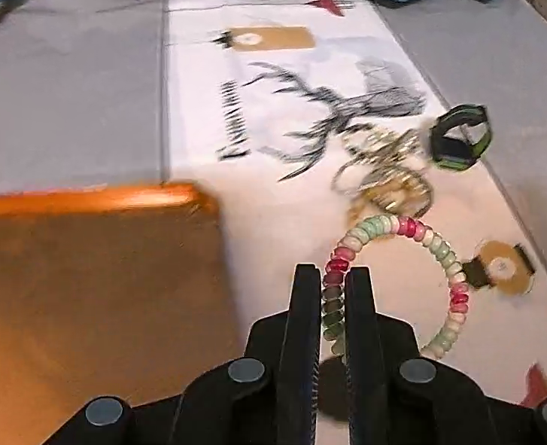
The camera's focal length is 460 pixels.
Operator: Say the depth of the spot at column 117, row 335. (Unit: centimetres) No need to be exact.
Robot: 32 cm.
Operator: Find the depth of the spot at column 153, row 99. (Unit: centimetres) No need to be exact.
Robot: 49 cm.
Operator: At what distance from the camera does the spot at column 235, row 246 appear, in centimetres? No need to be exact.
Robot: 38 cm.
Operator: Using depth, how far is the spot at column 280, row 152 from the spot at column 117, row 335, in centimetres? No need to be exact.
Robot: 23 cm.
